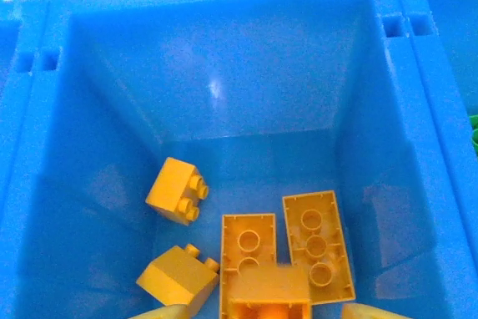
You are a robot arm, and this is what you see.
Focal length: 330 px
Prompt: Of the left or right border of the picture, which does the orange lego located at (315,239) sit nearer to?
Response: right

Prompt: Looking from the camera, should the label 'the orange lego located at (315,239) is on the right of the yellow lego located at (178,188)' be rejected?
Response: no

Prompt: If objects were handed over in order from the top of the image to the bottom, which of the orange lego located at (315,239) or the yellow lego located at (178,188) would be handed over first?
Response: the yellow lego

